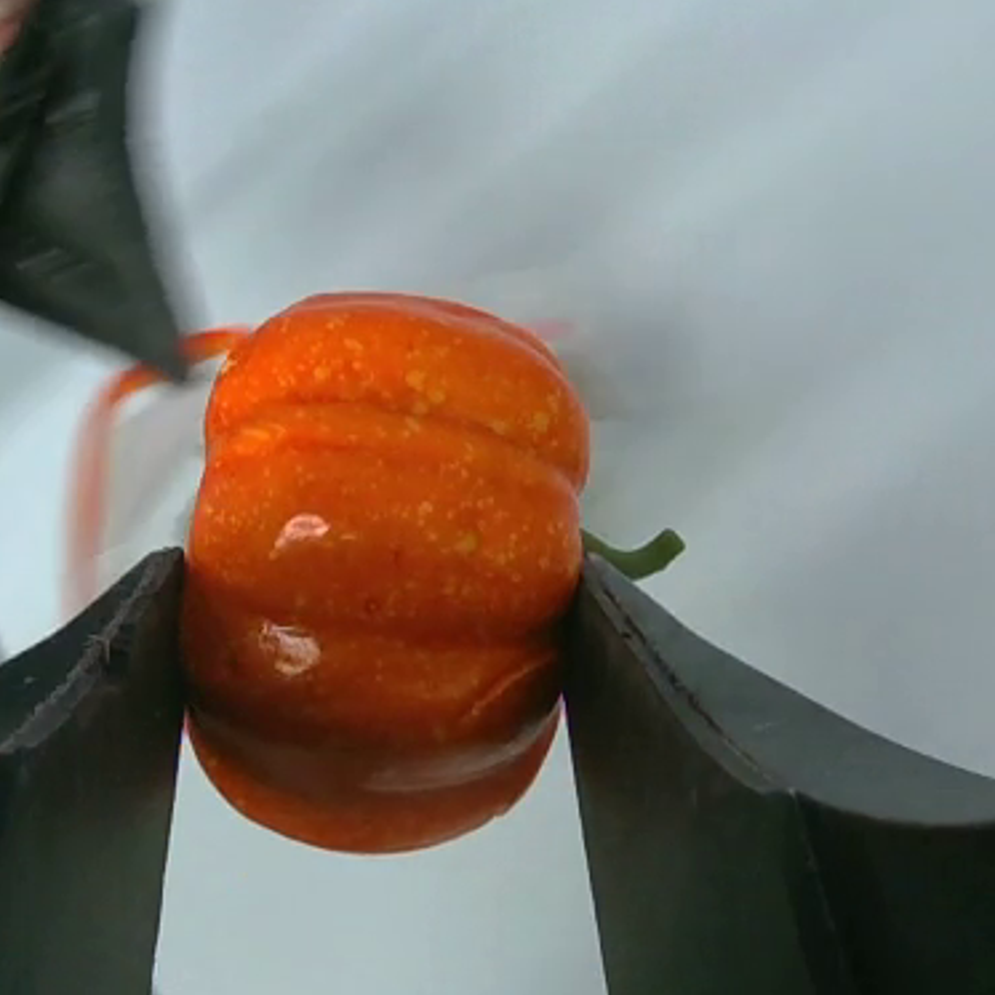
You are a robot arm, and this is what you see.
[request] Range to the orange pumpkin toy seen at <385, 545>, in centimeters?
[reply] 12.2 centimeters
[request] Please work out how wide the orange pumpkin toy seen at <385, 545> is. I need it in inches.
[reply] 1.9 inches
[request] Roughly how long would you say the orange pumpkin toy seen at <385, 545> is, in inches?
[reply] 2.8 inches
